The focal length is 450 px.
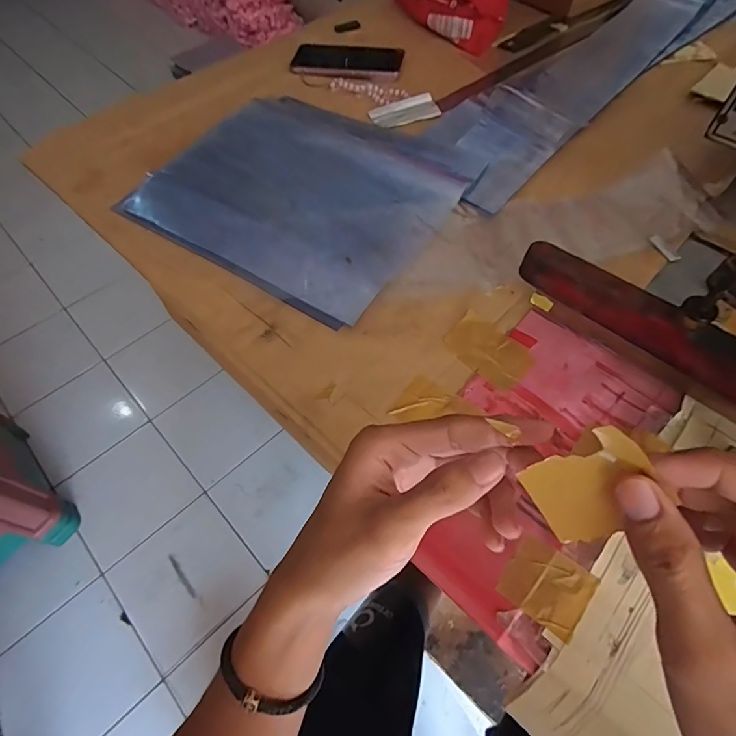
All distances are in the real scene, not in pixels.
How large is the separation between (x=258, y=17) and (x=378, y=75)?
1.96 metres

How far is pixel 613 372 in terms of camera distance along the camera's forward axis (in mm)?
389

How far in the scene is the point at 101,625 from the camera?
3.431ft

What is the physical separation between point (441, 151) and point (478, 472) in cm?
45.7

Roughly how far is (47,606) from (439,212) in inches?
49.64

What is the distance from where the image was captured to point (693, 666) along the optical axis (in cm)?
14.4

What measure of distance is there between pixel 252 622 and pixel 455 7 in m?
0.81

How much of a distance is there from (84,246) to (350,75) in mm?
1394

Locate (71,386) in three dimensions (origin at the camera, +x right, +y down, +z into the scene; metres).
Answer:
(-0.910, 0.057, 1.377)

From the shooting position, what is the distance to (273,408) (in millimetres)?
380

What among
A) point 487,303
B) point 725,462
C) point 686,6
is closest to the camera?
point 725,462

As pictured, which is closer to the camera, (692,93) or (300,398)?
(300,398)

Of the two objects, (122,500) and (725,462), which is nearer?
(725,462)

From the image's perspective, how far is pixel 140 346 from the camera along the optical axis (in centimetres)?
154.5

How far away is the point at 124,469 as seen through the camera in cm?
126.5

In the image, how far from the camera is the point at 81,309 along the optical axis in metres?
1.55

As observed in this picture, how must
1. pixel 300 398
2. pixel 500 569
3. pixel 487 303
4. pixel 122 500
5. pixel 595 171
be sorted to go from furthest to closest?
pixel 122 500 > pixel 595 171 > pixel 487 303 > pixel 300 398 > pixel 500 569

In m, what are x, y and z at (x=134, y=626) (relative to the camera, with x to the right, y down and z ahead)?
(-0.541, 0.598, 1.037)

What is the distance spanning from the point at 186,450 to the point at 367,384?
1.07m

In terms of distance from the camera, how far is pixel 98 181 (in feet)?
1.81

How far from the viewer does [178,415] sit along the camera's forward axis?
1337mm

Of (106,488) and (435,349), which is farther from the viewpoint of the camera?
(106,488)

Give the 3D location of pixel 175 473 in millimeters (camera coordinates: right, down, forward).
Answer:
(-538, 294, 1256)
